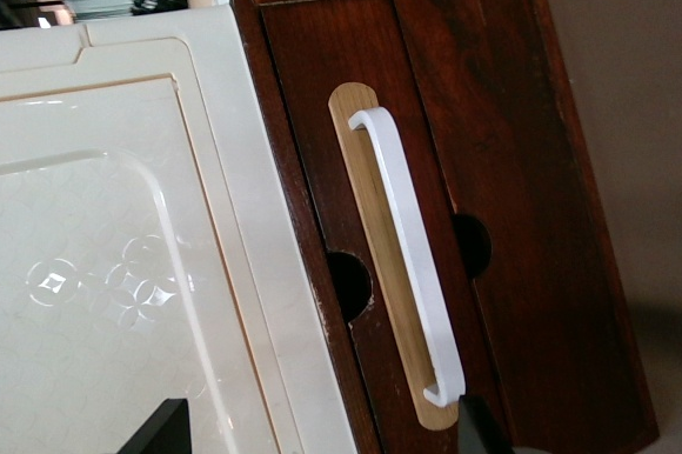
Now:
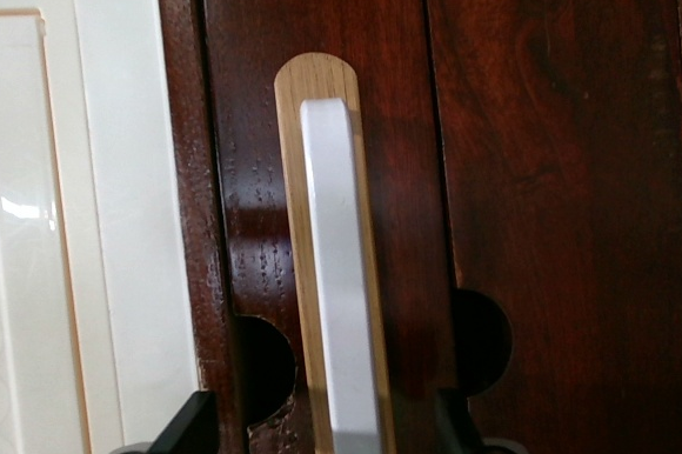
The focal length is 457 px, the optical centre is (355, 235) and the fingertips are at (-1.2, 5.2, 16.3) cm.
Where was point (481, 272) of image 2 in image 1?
[466, 202]
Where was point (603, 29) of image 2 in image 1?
[505, 51]
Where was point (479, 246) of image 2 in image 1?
[462, 187]
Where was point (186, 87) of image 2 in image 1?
[275, 112]
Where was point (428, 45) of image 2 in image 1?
[411, 70]
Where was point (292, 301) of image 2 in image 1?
[362, 237]
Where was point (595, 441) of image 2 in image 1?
[547, 293]
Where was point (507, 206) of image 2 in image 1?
[473, 161]
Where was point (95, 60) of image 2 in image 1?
[213, 101]
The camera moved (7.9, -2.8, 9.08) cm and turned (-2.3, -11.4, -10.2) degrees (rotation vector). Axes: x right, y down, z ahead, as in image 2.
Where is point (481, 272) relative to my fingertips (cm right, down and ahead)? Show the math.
Same point in image 1: (466, 202)
Lens distortion: small
Corrected for the turn = (466, 202) rotated by (2.3, 11.4, 10.2) degrees = (575, 211)
Shift in x = 575 - 481 = 94 px
Pixels from centre = 575 - 355 = 220 px
Depth = (focal length · move right - pixels from centre · move ahead) / shift = (457 · 7.9 - 220 · 9.08) / 94 = (3610.3 - 1997.6) / 94 = 1612.7 / 94 = 17.2 cm
Right of the camera = (x - centre x) · depth / focal length = (481 - 355) · 17.2 / 457 = 4.7 cm
Down from the camera = (y - centre y) · depth / focal length = (272 - 235) · 17.2 / 457 = 1.4 cm
Offset = (right, down, depth) - fingertips = (4.7, 1.4, 17.2) - (-1.2, 5.2, 16.3) = (5.9, -3.8, 0.9) cm
Between the fingers? no
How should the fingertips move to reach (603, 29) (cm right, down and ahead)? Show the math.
Same point in image 1: (505, 51)
Lens distortion: small
Corrected for the turn = (505, 51) rotated by (2.3, 11.4, 10.2) degrees = (655, 51)
Shift in x = 655 - 603 = 52 px
Pixels from centre = 655 - 355 = 300 px
Depth = (focal length · move right - pixels from centre · move ahead) / shift = (457 · 7.9 - 300 · 9.08) / 52 = (3610.3 - 2724) / 52 = 886.3 / 52 = 17.0 cm
Right of the camera ≈ 9.3 cm
Down from the camera ≈ -7.8 cm
Offset = (right, down, depth) - fingertips = (9.3, -7.8, 17.0) - (-1.2, 5.2, 16.3) = (10.5, -13.0, 0.7) cm
Between the fingers? no
